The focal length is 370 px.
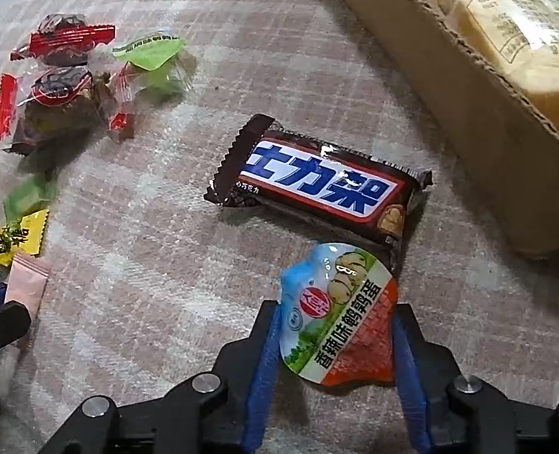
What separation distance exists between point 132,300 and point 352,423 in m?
0.099

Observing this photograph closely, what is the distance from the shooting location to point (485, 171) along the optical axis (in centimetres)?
10.8

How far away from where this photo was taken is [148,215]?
15.7 centimetres

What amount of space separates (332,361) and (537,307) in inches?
3.08

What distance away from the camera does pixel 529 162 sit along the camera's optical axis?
0.078 metres

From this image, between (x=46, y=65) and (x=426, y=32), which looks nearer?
(x=426, y=32)

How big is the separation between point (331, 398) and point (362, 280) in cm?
4.5

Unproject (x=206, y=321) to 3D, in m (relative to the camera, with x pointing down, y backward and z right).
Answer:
(0.035, -0.136, -0.028)

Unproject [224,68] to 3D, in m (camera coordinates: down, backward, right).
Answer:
(-0.079, -0.173, -0.029)

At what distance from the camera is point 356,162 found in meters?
0.120

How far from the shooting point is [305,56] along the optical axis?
0.165 m

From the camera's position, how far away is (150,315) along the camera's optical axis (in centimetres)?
14.2

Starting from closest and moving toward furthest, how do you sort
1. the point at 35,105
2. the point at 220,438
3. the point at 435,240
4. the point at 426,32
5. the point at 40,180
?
1. the point at 220,438
2. the point at 426,32
3. the point at 435,240
4. the point at 35,105
5. the point at 40,180

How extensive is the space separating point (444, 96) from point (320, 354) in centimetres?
9.4

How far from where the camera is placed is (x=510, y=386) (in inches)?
4.06

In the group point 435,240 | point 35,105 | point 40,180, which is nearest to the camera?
point 435,240

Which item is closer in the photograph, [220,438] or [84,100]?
[220,438]

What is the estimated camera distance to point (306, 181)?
123 mm

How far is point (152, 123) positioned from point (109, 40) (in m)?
0.075

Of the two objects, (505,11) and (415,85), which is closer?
(505,11)

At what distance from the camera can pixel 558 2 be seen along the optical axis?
0.099 meters

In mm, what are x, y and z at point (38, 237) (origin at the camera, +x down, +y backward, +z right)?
(6, -166, -128)

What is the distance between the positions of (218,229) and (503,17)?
0.454 ft
